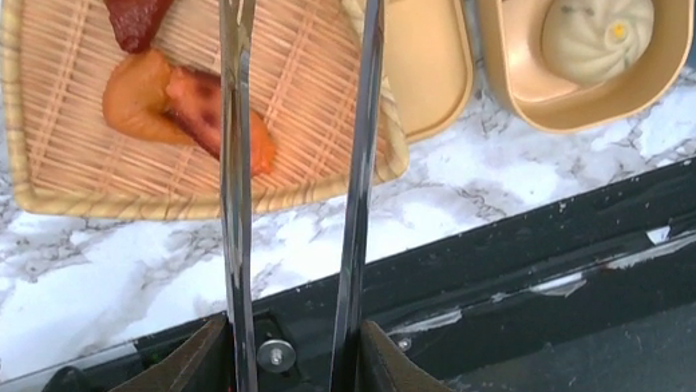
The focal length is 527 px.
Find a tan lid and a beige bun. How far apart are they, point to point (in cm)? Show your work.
Tan lid: pixel (420, 29), depth ≈ 30.5 cm
Beige bun: pixel (597, 19), depth ≈ 28.0 cm
Difference in the image plane ≈ 9.1 cm
Depth difference = 30.5 − 28.0 = 2.5 cm
Total distance = √(difference in the image plane² + depth difference²) = √(9.1² + 2.5²) = 9.4 cm
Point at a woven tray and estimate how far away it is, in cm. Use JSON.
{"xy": [59, 150], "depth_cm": 30.6}
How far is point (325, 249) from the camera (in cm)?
37.6
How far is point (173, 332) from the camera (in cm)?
40.1
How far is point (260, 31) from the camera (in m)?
0.297
